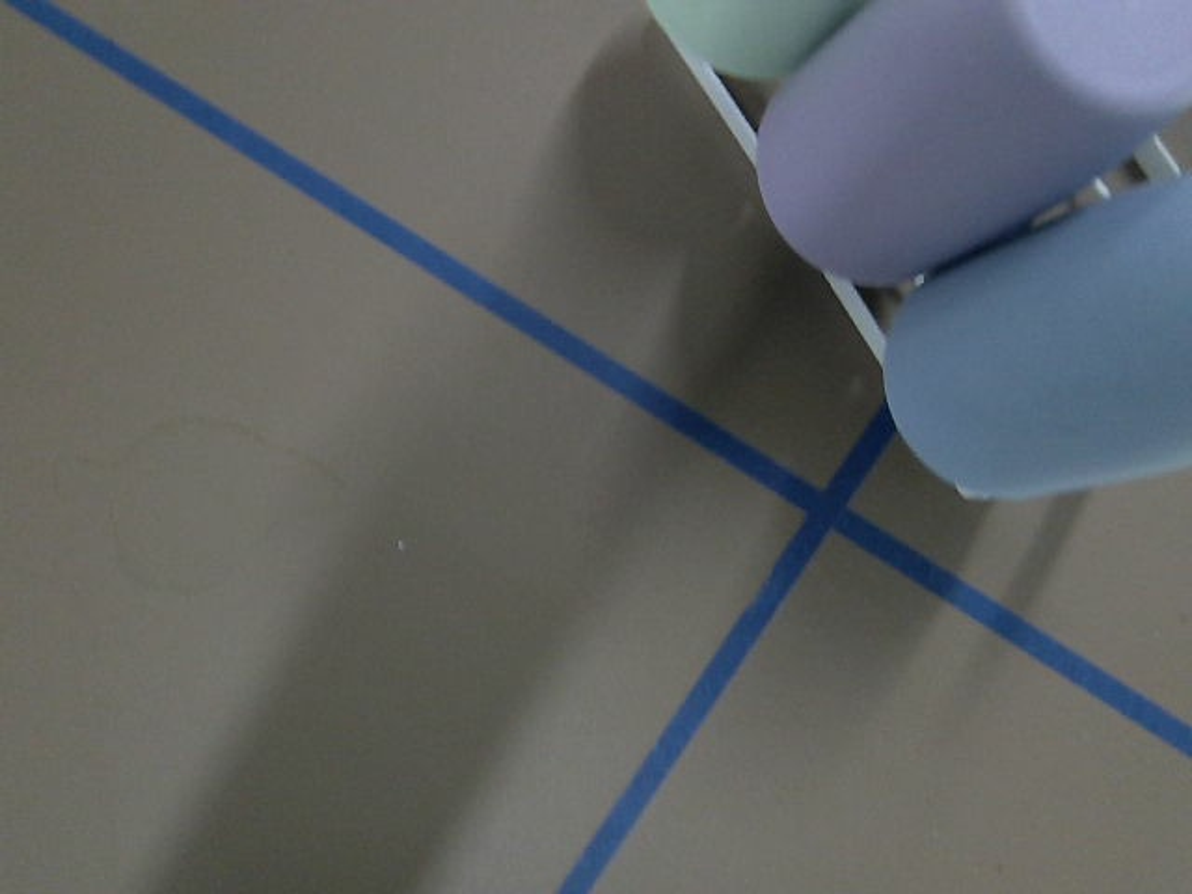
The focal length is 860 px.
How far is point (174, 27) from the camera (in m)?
0.330
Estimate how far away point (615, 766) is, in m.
0.313
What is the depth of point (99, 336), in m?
0.322
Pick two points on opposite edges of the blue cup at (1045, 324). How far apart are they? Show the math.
Actual size ≈ 6.7 cm
Endpoints: (1029, 235), (1076, 490)
Size in the image = √((1076 - 1029)² + (490 - 235)²) = 259 px
